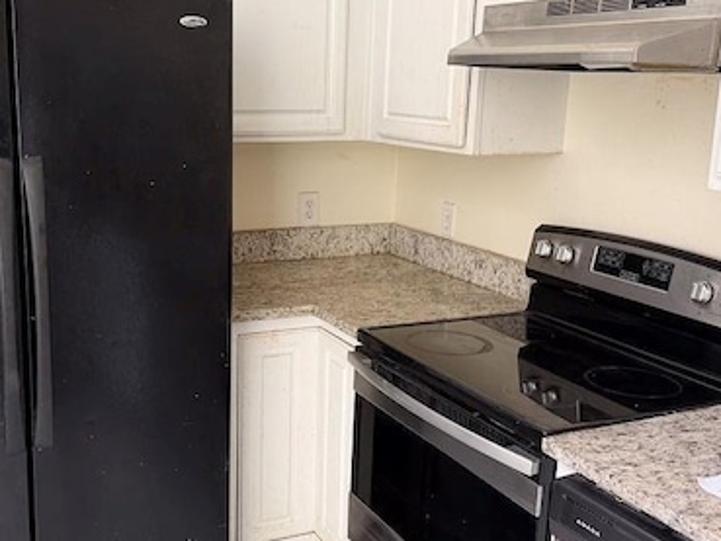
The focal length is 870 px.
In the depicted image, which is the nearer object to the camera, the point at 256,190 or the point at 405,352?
the point at 405,352

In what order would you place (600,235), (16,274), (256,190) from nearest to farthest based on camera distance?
1. (16,274)
2. (600,235)
3. (256,190)

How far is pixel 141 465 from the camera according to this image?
2076mm

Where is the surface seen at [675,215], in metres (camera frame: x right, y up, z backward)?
(0.73, 0.13, -2.09)

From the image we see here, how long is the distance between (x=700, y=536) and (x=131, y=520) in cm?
134

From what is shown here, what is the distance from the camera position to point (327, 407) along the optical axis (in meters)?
2.47

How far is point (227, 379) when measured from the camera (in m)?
2.14

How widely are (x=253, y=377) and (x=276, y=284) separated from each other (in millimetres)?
356

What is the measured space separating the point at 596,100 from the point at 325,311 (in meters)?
0.90

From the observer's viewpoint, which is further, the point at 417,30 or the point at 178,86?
the point at 417,30

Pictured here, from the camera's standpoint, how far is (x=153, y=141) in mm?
1923

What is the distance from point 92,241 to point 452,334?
2.98ft

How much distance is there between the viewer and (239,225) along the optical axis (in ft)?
9.38

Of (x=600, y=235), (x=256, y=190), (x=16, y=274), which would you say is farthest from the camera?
(x=256, y=190)

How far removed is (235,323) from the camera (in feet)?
7.63

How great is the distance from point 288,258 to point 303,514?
0.85 meters

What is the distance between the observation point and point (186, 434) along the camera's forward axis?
212cm

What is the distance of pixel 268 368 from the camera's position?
7.91 ft

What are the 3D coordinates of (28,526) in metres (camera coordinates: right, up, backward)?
(-0.78, -0.60, -1.97)

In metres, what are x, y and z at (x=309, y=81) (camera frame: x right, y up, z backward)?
(-0.15, 0.56, -2.56)

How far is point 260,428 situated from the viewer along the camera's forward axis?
2.45 meters

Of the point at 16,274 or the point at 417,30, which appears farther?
the point at 417,30

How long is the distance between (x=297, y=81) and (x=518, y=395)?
3.99ft
